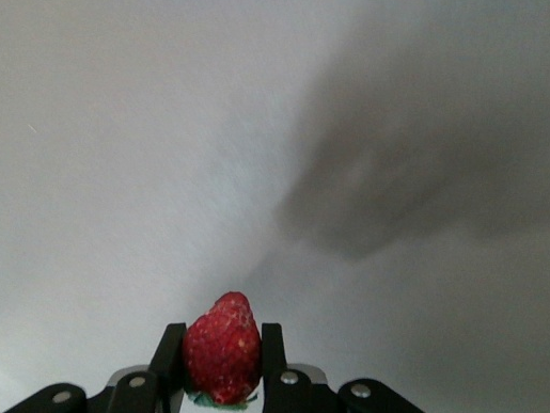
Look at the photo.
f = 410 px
With the spot at pixel x=445, y=126 set to zero depth, the spot at pixel x=25, y=148 sits at 7 centimeters.
Taking depth into account, the spot at pixel x=25, y=148 and the spot at pixel x=445, y=126 are 21 centimeters apart.
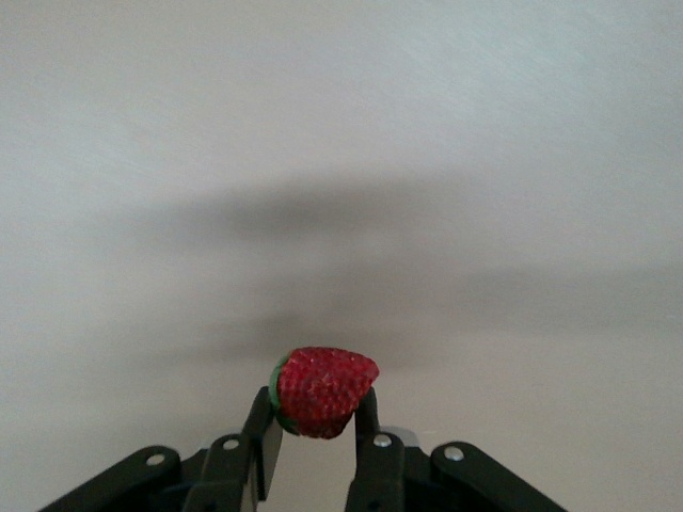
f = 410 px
With the spot at pixel x=37, y=272 set to zero depth, the spot at pixel x=29, y=419 sits at 4 centimeters.
Taking depth into account, the spot at pixel x=29, y=419 and the spot at pixel x=65, y=186 are 19 centimeters apart.
